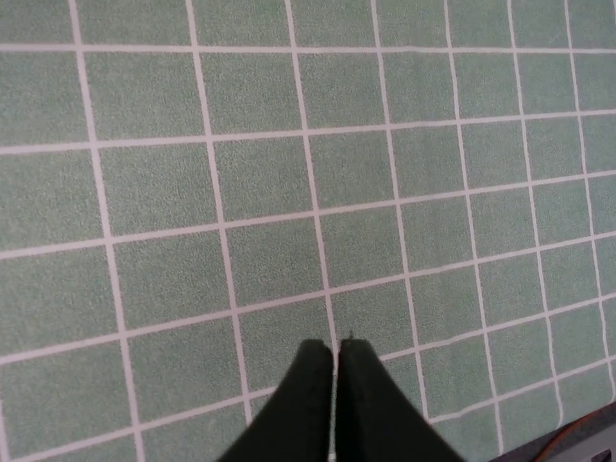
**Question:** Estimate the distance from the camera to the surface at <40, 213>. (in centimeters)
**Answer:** 22.6 cm.

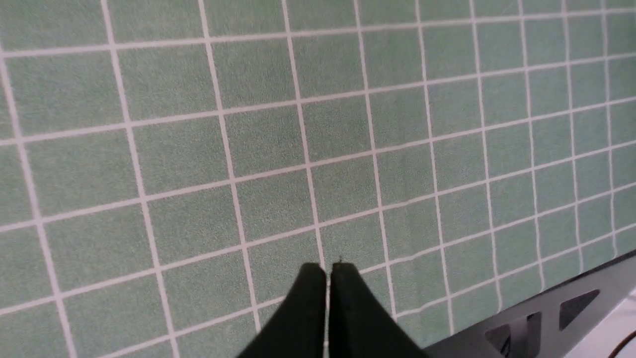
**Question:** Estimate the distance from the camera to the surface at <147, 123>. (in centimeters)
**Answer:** 23.1 cm.

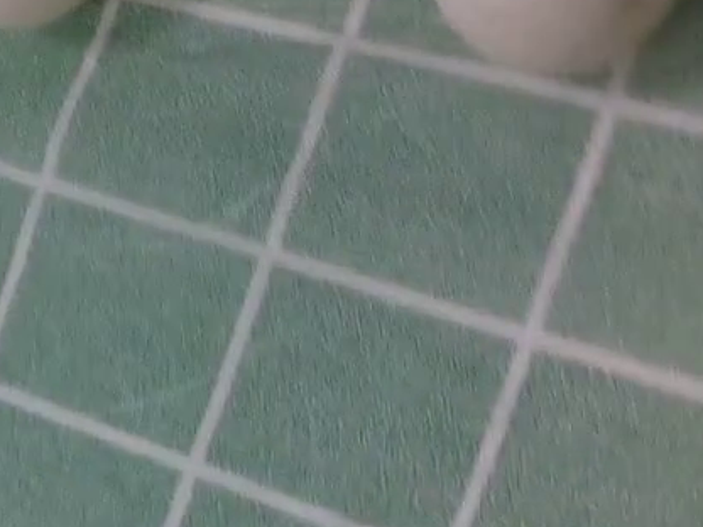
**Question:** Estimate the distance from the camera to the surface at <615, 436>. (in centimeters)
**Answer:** 25.8 cm.

